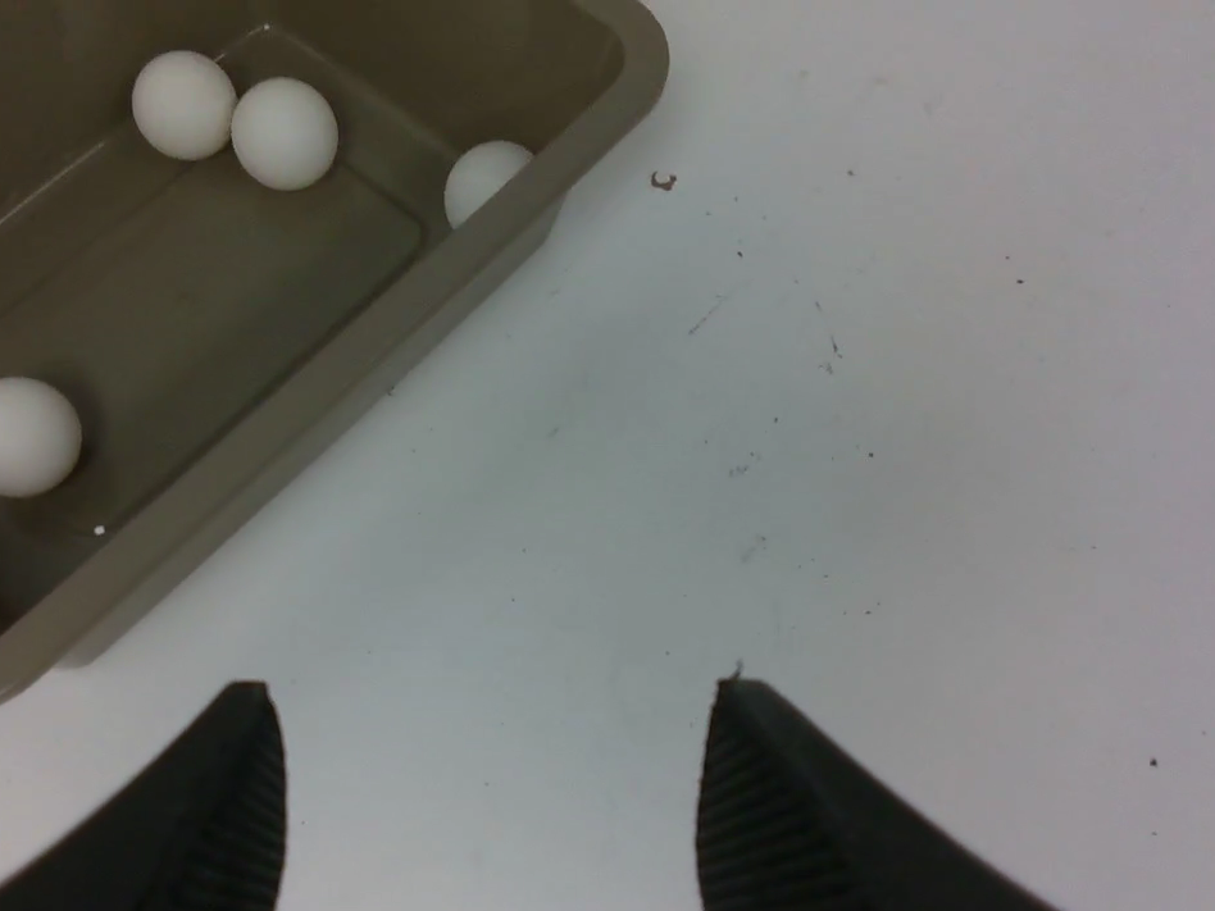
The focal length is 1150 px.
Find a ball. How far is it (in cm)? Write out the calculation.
Position in the image: (16, 437)
Edges: (17, 377), (17, 497)
Size in pixels = 497 - 377 = 120 px
Physical size ≈ 4.1 cm
Depth = focal length · physical size / size in pixels = 1150 · 4.1 / 120 = 39.3 cm
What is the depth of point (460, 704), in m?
0.380
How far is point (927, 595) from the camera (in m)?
0.392
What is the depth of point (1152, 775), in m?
0.364
